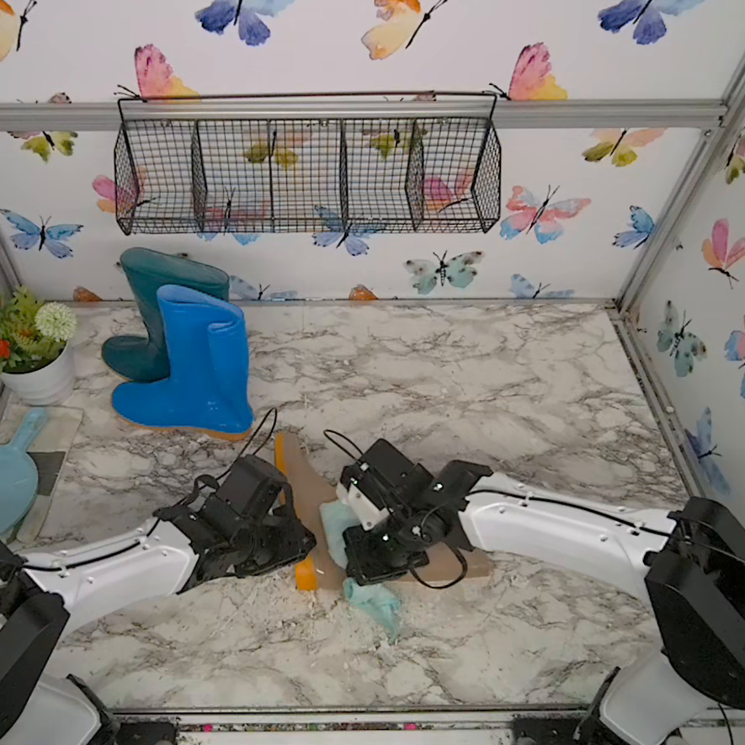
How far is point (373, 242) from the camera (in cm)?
117.5
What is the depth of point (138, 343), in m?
1.064
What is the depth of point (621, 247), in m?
1.175
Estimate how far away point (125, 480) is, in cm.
99.6
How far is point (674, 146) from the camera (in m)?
1.017
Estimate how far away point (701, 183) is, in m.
1.025
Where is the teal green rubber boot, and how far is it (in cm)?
(135, 358), 108.9 cm
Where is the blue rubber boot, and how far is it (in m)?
(206, 340), 0.850 m
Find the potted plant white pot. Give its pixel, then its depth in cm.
(31, 357), 102.8 cm
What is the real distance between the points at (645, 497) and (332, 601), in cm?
50.8
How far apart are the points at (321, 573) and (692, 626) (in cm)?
48.0
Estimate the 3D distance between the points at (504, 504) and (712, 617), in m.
0.178
